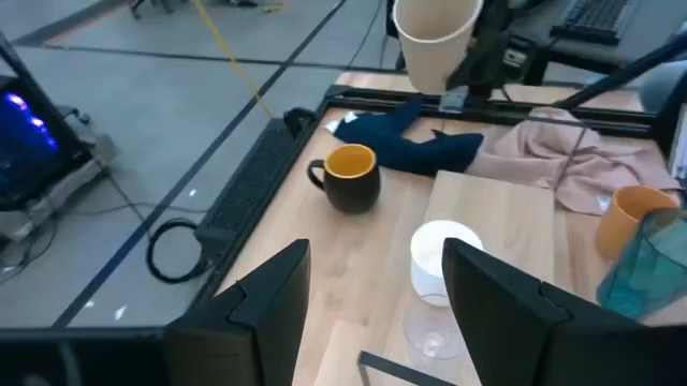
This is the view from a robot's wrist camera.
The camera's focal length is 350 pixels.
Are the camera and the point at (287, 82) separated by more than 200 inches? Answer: No
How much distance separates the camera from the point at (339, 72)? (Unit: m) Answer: The point at (339, 72) sits about 2.870 meters away.
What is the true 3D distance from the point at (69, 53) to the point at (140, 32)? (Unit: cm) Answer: It comes to 74.7 centimeters.
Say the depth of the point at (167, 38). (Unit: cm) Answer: It's roughly 375.4 centimeters from the lens.
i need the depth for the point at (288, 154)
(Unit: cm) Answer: Close to 77.9 centimeters.
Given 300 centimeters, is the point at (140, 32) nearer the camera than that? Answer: No
